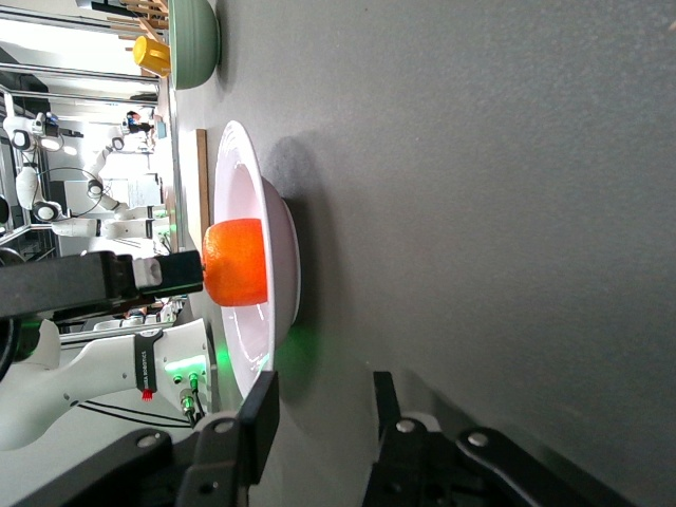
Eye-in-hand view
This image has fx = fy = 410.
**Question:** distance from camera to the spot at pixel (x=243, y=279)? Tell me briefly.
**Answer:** I'd estimate 27.1cm.

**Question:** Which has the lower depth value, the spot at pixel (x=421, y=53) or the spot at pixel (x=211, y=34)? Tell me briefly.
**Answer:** That's the spot at pixel (x=421, y=53).

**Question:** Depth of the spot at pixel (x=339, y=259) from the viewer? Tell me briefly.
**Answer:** Close to 22.4cm.

